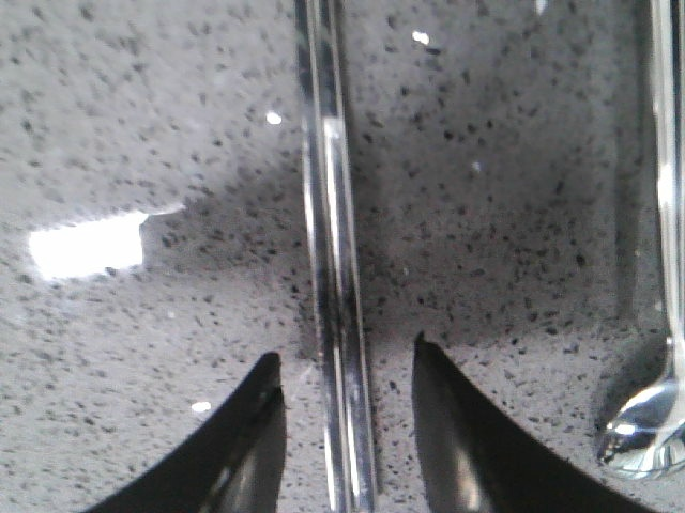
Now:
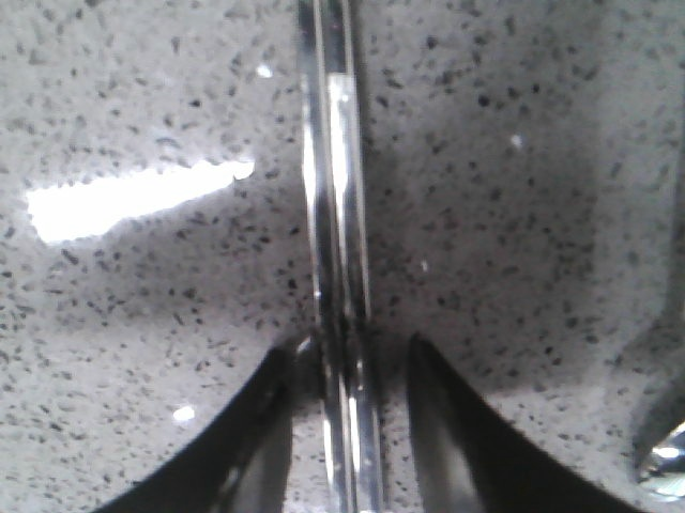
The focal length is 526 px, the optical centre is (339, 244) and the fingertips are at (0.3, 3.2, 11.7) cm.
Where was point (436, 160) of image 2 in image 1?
[411, 183]
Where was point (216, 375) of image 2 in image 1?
[230, 370]
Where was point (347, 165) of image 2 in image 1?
[339, 188]
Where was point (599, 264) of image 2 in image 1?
[552, 266]
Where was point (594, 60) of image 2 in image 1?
[535, 101]
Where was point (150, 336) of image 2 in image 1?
[174, 337]
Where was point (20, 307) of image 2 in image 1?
[65, 314]
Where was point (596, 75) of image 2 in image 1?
[537, 112]
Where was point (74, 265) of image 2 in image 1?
[113, 277]
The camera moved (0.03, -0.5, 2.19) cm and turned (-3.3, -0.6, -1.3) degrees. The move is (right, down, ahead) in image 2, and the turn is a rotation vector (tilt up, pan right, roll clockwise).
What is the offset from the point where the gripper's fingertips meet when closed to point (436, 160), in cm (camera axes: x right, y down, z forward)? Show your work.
In image 1: (411, 183)
Lens distortion: small
With the camera's turn undone = (411, 183) rotated by (3.3, 0.6, 1.3) degrees = (419, 154)
Disparity in x = 419 - 436 = -17 px
Pixels from centre = 419 - 339 = 80 px
Depth = (focal length * move right - pixels from centre * move ahead) / disparity = (526 * 0.03 - 80 * 2.19) / (-17) = (15.78 - 175.2) / (-17) = -159.42 / (-17) = 9.4 cm
Right of the camera = (x - centre x) * depth / focal length = (436 - 339) * 9.4 / 526 = 1.7 cm
Down from the camera = (y - centre y) * depth / focal length = (160 - 244) * 9.4 / 526 = -1.5 cm
From the fingertips = (right, down, depth) - fingertips = (1.7, -1.5, 9.4) - (0.3, 3.2, 11.7) = (1.4, -4.7, -2.3) cm
Between the fingers? no
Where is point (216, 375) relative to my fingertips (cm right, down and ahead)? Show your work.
In image 1: (230, 370)
Lens distortion: small
With the camera's turn undone = (230, 370) rotated by (3.3, 0.6, 1.3) degrees = (235, 336)
Disparity in y = 336 - 375 = -39 px
Pixels from centre = 336 - 244 = 92 px
Depth = (focal length * move down - pixels from centre * move ahead) / disparity = (526 * (-0.5) - 92 * 2.19) / (-39) = (-263 - 201.48) / (-39) = -464.48 / (-39) = 11.9 cm
Right of the camera = (x - centre x) * depth / focal length = (216 - 339) * 11.9 / 526 = -2.8 cm
Down from the camera = (y - centre y) * depth / focal length = (375 - 244) * 11.9 / 526 = 3.0 cm
From the fingertips = (right, down, depth) - fingertips = (-2.8, 3.0, 11.9) - (0.3, 3.2, 11.7) = (-3.1, -0.2, 0.2) cm
Between the fingers? maybe
